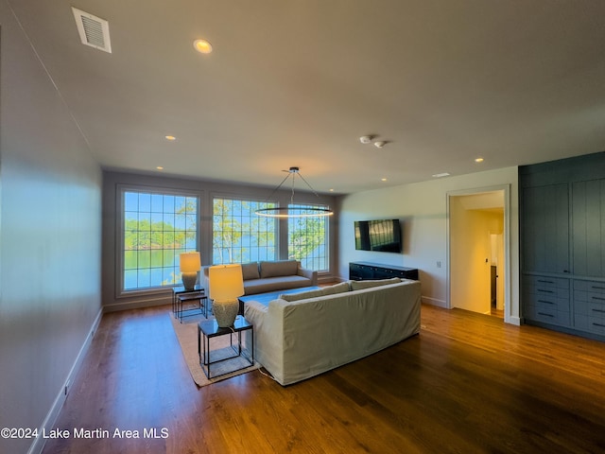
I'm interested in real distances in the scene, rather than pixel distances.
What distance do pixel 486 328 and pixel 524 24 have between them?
4.41m

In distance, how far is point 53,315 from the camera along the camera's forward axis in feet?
6.96

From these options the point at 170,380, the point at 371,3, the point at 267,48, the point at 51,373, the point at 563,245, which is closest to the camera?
the point at 371,3

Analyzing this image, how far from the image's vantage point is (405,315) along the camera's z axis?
147 inches

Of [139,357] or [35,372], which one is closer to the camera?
[35,372]

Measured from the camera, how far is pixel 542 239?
4.30 meters

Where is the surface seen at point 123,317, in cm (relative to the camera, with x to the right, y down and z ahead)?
(-333, 168, 475)

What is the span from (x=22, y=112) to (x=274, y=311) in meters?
2.46

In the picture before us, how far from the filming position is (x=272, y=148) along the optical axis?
11.8ft

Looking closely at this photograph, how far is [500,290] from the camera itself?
21.6 ft

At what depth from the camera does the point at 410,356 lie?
3.30 m

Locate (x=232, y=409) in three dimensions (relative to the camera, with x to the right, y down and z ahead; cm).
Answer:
(-63, 164, 230)

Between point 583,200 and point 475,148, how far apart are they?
6.78 ft

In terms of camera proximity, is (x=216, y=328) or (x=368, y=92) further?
(x=216, y=328)

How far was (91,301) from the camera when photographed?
379cm

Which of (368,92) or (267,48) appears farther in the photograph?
(368,92)

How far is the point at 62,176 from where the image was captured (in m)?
2.38

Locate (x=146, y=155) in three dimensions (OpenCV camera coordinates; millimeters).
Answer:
(-2438, -1119, 4008)

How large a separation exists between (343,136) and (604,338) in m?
4.83

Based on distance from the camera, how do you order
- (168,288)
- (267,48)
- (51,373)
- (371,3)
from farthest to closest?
(168,288) → (51,373) → (267,48) → (371,3)

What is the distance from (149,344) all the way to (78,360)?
790 mm

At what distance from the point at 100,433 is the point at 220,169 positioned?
3940mm

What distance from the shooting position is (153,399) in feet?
7.93
